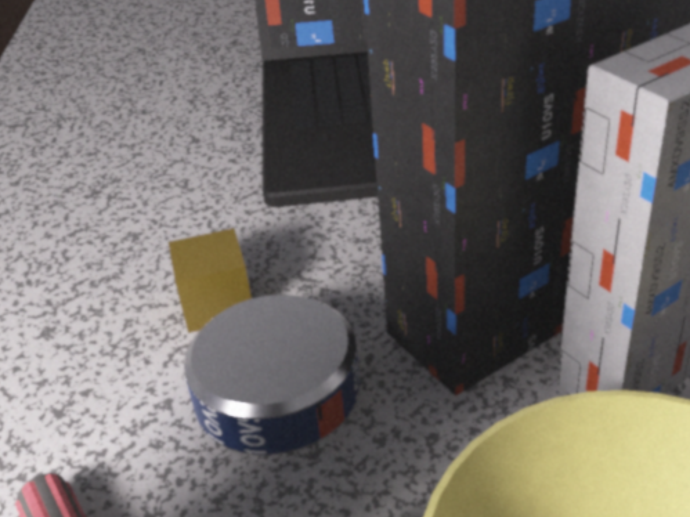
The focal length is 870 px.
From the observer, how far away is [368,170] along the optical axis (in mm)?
600

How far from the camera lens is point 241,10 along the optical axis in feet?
2.84

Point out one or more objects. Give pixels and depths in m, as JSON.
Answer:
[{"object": "box", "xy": [674, 198], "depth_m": 0.345}, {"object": "cube", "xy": [208, 275], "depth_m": 0.483}, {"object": "can", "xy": [273, 373], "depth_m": 0.424}]

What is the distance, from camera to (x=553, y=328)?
47.0 cm

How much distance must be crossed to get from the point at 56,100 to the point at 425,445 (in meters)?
0.47

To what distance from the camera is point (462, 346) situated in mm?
429

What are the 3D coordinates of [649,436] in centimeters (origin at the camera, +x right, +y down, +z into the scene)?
(13.2, 7.8, 37.3)

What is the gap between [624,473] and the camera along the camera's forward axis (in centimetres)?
37.6

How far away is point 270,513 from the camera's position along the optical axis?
1.326 ft

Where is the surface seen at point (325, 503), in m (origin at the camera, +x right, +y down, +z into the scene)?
(-0.008, 0.112, 0.405)

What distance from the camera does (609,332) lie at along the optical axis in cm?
39.3

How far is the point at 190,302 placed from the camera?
0.49 m
